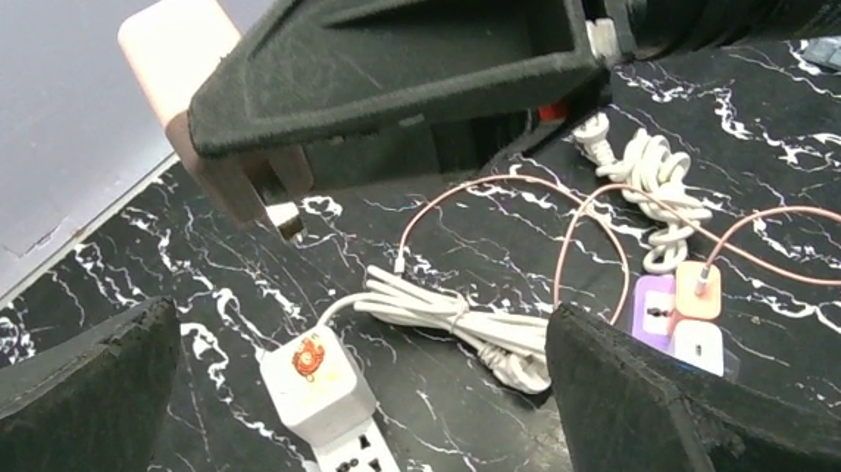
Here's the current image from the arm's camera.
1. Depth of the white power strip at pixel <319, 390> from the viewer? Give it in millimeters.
It's 415 mm away.
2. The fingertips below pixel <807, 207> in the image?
Yes.
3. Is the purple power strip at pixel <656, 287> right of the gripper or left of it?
Confirmed: right.
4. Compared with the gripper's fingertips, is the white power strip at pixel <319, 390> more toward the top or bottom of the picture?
The white power strip at pixel <319, 390> is closer to the bottom edge than the gripper's fingertips.
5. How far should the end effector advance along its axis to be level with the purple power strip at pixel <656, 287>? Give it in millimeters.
About 193 mm along the axis.
